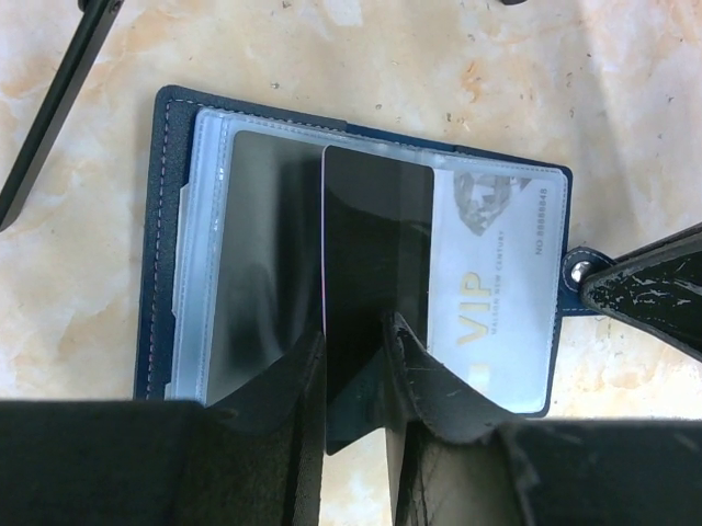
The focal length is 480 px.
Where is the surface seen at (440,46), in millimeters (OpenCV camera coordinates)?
(32, -78, 171)

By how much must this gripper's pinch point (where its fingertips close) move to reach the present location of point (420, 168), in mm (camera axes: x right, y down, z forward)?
(21, -51, 11)

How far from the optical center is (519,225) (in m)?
0.175

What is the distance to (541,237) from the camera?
0.179 meters

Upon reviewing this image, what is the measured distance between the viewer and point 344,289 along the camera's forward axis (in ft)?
0.482

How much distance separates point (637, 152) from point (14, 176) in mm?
235

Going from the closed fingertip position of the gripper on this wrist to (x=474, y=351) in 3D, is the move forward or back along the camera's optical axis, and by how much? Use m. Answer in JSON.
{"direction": "forward", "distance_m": 0.024}

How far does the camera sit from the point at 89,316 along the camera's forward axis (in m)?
0.135

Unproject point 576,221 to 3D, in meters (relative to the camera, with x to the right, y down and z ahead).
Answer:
(0.096, -0.017, 0.200)

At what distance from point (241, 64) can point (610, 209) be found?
0.165m

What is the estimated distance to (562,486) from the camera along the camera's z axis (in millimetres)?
32

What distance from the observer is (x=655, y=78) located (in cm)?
21.2

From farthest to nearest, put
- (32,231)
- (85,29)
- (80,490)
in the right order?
(32,231) > (85,29) > (80,490)

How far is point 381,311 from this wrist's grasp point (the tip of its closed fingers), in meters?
0.009

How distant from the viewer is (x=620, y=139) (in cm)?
20.6

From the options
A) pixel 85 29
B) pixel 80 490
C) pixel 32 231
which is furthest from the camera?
pixel 32 231

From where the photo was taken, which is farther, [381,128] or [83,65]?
[381,128]

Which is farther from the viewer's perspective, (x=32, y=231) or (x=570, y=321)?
(x=570, y=321)

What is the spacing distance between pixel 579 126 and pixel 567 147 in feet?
0.037

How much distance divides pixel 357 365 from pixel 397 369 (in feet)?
0.164

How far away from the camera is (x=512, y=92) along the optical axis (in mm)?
183

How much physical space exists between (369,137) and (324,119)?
0.016 m

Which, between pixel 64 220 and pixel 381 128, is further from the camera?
pixel 381 128

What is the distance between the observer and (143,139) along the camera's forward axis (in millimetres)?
137

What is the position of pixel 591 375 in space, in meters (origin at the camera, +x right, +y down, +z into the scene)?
(0.108, 0.050, 0.210)

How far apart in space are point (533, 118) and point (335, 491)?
6.33 inches

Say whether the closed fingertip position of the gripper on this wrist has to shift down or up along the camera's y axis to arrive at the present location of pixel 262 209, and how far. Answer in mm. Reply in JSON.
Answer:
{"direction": "up", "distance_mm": 35}
